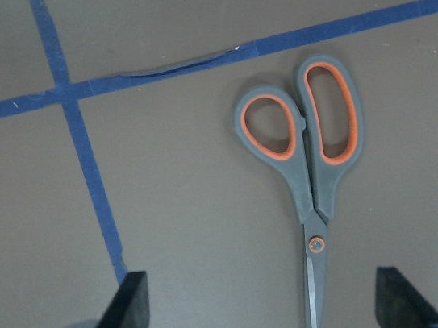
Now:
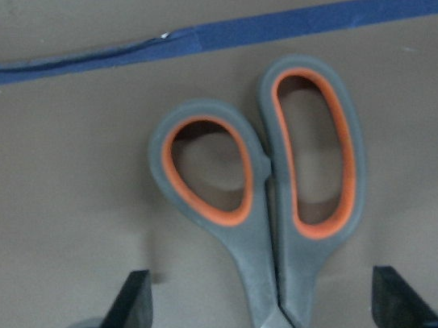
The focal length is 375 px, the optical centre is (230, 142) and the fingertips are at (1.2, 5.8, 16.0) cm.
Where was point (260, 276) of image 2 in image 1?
[302, 189]
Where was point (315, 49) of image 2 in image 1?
[329, 49]
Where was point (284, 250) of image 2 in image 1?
[316, 173]
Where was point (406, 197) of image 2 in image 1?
[389, 136]
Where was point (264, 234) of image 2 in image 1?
[303, 164]
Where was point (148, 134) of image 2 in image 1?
[230, 108]
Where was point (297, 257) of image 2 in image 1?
[324, 177]
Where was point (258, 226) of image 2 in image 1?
[299, 159]
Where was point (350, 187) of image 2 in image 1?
[354, 132]
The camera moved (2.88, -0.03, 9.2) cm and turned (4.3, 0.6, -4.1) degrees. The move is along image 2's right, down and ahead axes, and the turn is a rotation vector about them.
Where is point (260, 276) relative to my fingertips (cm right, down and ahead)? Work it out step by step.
Same point in image 1: (302, 189)
Lens distortion: small
Corrected for the turn = (302, 189) rotated by (-4.3, -0.6, 4.1) degrees = (294, 223)
Disparity in y = 223 - 276 = -53 px
Pixels from centre = 223 - 142 = 81 px
Depth = (focal length * move down - pixels from centre * move ahead) / disparity = (375 * (-0.03) - 81 * 9.2) / (-53) = (-11.25 - 745.2) / (-53) = -756.45 / (-53) = 14.3 cm
Right of the camera = (x - centre x) * depth / focal length = (260 - 230) * 14.3 / 375 = 1.1 cm
Down from the camera = (y - centre y) * depth / focal length = (276 - 142) * 14.3 / 375 = 5.1 cm
From the fingertips = (right, down, depth) - fingertips = (1.1, 5.1, 14.3) - (1.2, 5.8, 16.0) = (-0.1, -0.7, -1.7) cm
Between the fingers? yes
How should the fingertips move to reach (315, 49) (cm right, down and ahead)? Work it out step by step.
Same point in image 1: (329, 49)
Lens distortion: small
Corrected for the turn = (329, 49) rotated by (-4.3, -0.6, 4.1) degrees = (329, 86)
Disparity in y = 86 - 49 = 37 px
Pixels from centre = 86 - 142 = -56 px
Depth = (focal length * move down - pixels from centre * move ahead) / disparity = (375 * (-0.03) - (-56) * 9.2) / 37 = (-11.25 - (-515.2)) / 37 = 503.95 / 37 = 13.6 cm
Right of the camera = (x - centre x) * depth / focal length = (315 - 230) * 13.6 / 375 = 3.1 cm
Down from the camera = (y - centre y) * depth / focal length = (49 - 142) * 13.6 / 375 = -3.4 cm
From the fingertips = (right, down, depth) - fingertips = (3.1, -3.4, 13.6) - (1.2, 5.8, 16.0) = (1.9, -9.2, -2.4) cm
Between the fingers? no
